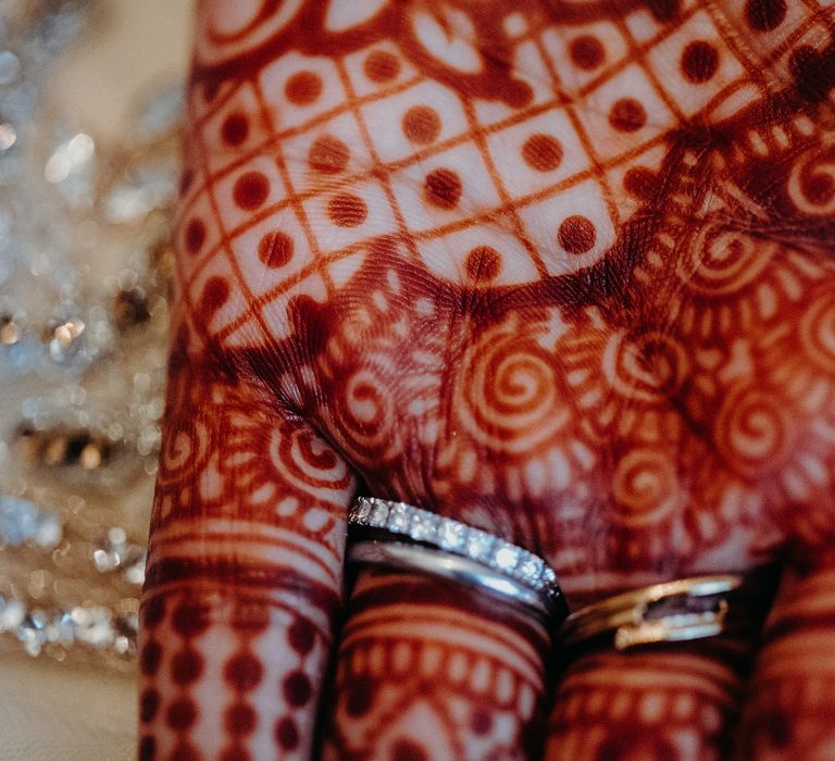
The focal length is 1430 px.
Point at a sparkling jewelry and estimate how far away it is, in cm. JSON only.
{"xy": [452, 553], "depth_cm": 11.9}
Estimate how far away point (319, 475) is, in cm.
12.4
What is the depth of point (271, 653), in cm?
11.7
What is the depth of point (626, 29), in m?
0.129
